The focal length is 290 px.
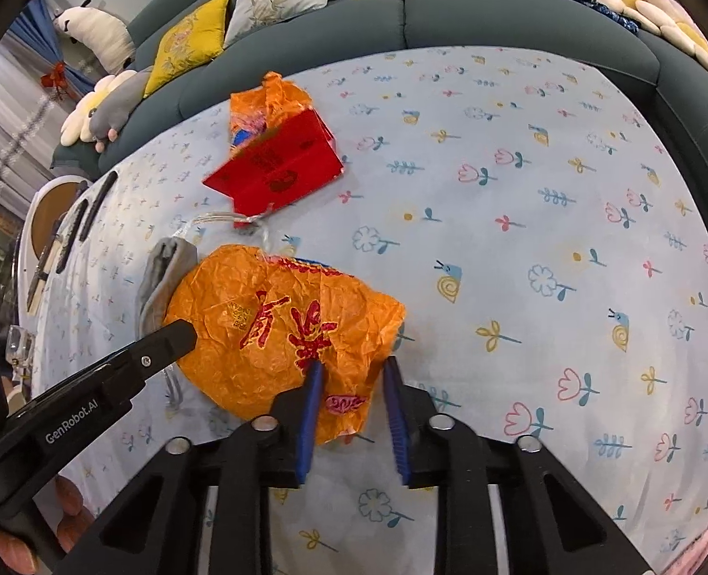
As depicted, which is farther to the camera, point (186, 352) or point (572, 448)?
point (186, 352)

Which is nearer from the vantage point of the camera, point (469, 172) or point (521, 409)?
point (521, 409)

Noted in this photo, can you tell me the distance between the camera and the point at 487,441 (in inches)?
2.80

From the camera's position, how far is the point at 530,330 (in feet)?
0.380

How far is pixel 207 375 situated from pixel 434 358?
110mm

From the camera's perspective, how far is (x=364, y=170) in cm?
18.3

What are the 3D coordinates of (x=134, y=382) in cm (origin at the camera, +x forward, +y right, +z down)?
(8.8, -8.8, 3.7)

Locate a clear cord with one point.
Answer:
(215, 216)

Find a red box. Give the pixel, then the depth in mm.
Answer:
[281,171], 190 mm

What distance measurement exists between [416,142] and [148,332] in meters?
0.202

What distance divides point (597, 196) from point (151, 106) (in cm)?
125.2

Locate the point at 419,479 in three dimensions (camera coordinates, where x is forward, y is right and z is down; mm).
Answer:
(62, 17, 49)

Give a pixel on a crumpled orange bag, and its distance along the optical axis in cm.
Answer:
(266,323), 13.4 cm

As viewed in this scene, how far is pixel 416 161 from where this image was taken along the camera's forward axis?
0.173 m

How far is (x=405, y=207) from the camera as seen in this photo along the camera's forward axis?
162mm

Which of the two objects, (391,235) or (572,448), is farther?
(391,235)

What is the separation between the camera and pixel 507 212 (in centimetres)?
14.1

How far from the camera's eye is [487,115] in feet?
0.567

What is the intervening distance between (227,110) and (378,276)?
0.336 meters

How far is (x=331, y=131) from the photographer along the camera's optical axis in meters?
0.213
